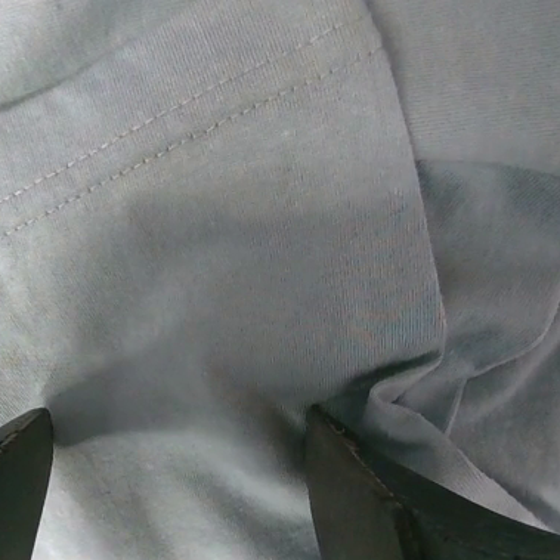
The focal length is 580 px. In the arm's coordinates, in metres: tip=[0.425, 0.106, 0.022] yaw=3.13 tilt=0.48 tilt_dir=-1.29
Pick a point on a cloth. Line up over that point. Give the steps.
Cloth: at (166, 222)
Going straight down, the gripper lands at: (176, 423)
Error right in the picture ~ -0.001 m
Error up in the picture ~ 0.051 m
Picture right, in the arm's axes = (cos(yaw), sin(yaw)) = (cos(3.13), sin(3.13)) = (-1.000, 0.012)
Picture up, in the arm's axes = (-sin(yaw), cos(yaw)) = (-0.012, -1.000)
Move = error right * picture right + error up * picture up = -0.001 * (-1.000, 0.012) + 0.051 * (-0.012, -1.000) = (0.000, -0.051) m
Target = tip + move = (0.425, 0.106) + (0.000, -0.051) = (0.425, 0.055) m
Length of the move = sqrt(0.000**2 + (-0.051)**2) = 0.051 m
Lined up to begin with (within 0.02 m)? 0.051 >= 0.02, so no
